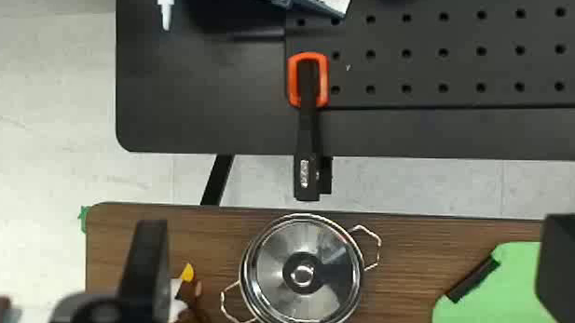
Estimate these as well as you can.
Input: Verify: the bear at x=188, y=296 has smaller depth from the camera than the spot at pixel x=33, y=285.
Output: yep
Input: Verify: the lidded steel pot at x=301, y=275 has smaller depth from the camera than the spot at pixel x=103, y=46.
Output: yep
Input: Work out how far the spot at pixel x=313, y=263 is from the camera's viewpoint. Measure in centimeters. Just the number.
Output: 55.3
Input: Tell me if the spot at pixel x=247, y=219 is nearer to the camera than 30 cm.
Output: nope
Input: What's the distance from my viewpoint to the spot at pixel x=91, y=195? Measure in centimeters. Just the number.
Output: 138.3
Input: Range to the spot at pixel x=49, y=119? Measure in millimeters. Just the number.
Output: 1396
